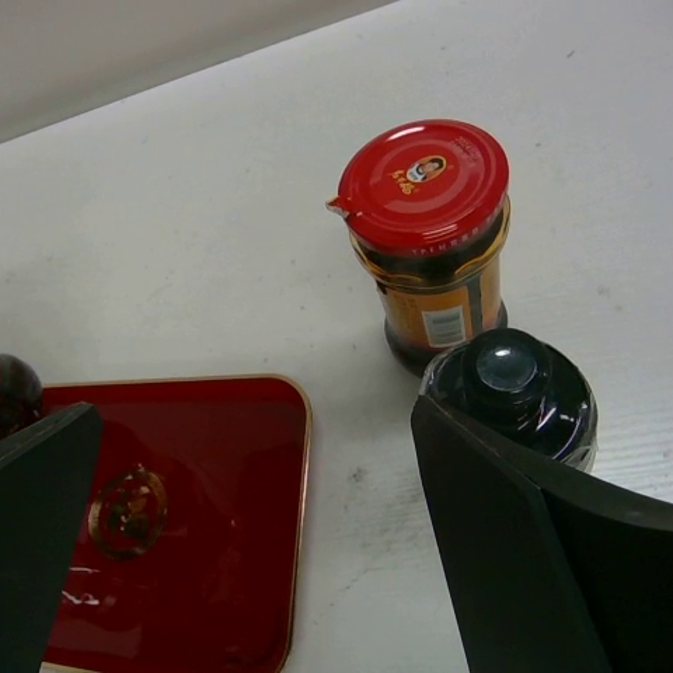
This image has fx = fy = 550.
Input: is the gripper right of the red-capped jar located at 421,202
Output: No.
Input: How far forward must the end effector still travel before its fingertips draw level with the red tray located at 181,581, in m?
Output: 0.014
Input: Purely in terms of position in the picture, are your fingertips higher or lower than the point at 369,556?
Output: Higher.
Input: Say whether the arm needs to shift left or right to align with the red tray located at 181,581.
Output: left
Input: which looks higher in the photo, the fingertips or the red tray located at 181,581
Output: The fingertips.
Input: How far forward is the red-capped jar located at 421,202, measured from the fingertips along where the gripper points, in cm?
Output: 9.3
